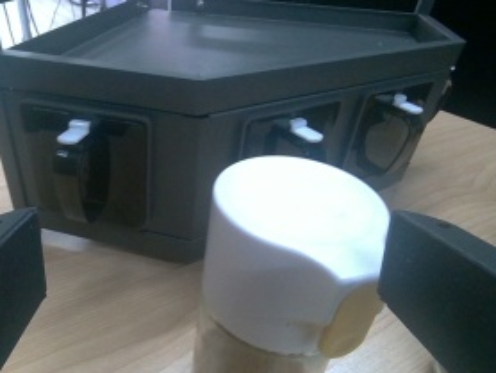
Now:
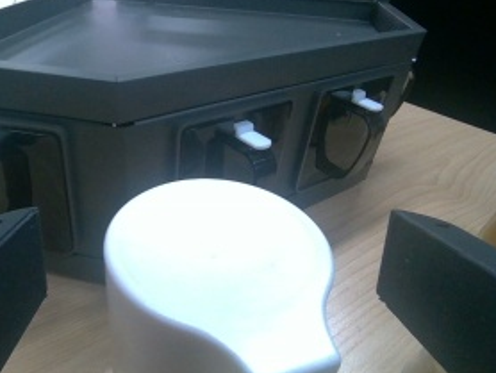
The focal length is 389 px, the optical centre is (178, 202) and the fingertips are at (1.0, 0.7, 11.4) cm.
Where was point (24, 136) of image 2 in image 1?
[112, 125]
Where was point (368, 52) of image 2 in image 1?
[410, 60]
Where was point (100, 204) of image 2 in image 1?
[173, 186]
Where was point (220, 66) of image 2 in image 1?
[281, 70]
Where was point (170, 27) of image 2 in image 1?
[223, 36]
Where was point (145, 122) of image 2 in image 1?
[217, 115]
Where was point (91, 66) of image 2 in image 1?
[173, 67]
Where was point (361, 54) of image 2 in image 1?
[403, 62]
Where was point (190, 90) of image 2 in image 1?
[254, 89]
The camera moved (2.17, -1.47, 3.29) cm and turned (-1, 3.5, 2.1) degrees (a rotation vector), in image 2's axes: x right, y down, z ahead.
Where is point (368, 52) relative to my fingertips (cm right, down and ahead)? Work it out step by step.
In image 1: (410, 60)
Lens distortion: small
Corrected for the turn = (410, 60) rotated by (1, -3.5, -2.1) degrees = (375, 49)
Disparity in x = 375 - 368 = 7 px, too small to triangulate
Depth by eye ≈ 24.5 cm
Right of the camera = (x - centre x) · depth / focal length = (368 - 178) · 24.5 / 389 = 12.0 cm
Down from the camera = (y - centre y) · depth / focal length = (52 - 202) · 24.5 / 389 = -9.4 cm
From the fingertips = (right, down, depth) - fingertips = (12.0, -9.4, 24.5) - (1.0, 0.7, 11.4) = (11.0, -10.1, 13.1) cm
Would closing now pinch that exact spot? no
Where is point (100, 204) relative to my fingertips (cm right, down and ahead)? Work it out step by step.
In image 1: (173, 186)
Lens distortion: small
Corrected for the turn = (173, 186) rotated by (1, -3.5, -2.1) degrees = (148, 180)
Disparity in x = 148 - 100 = 48 px
Pixels from centre = 148 - 178 = -30 px
Depth = (focal length · move right - pixels from centre · move ahead) / disparity = (389 · 2.17 - (-30) · 3.29) / 48 = (844.13 - (-98.7)) / 48 = 942.83 / 48 = 19.6 cm
Right of the camera = (x - centre x) · depth / focal length = (100 - 178) · 19.6 / 389 = -3.9 cm
Down from the camera = (y - centre y) · depth / focal length = (204 - 202) · 19.6 / 389 = 0.1 cm
From the fingertips = (right, down, depth) - fingertips = (-3.9, 0.1, 19.6) - (1.0, 0.7, 11.4) = (-4.9, -0.6, 8.2) cm
Would closing now pinch that exact spot? no
